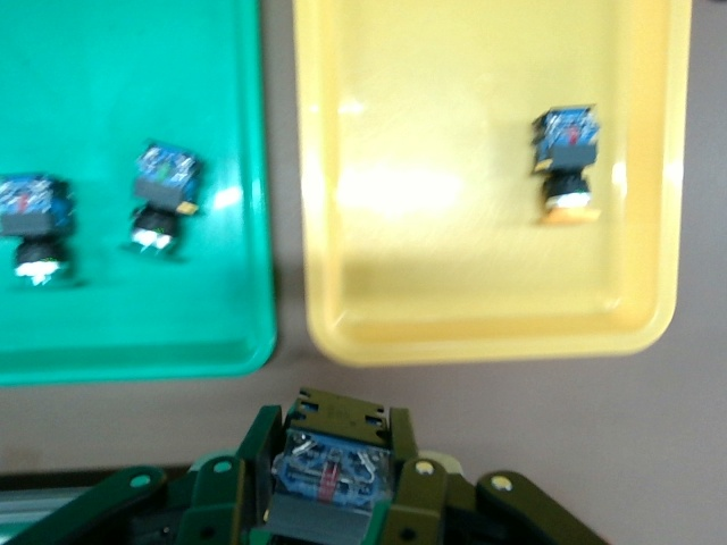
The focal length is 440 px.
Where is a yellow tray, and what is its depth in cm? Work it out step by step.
Pixel: (435, 263)
Edge pixels: (302, 182), (680, 182)
Apparent span = 680 - 302 = 378 px
Real span ~ 26.4 cm
Depth = focal length * real span / apparent span = 440 * 26.4 / 378 = 30.7 cm
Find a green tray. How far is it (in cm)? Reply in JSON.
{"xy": [105, 76], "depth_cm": 30.9}
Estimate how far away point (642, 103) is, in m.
0.315
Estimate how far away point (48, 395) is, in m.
0.333
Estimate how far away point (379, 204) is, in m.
0.325
